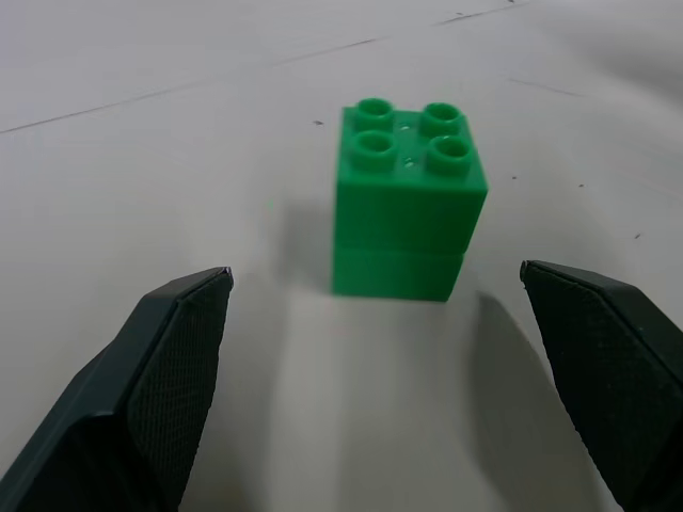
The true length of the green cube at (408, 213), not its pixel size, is 5.0 centimeters.
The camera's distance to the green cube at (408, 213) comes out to 9.5 centimeters.
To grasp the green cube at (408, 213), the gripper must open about 3.2 centimeters.
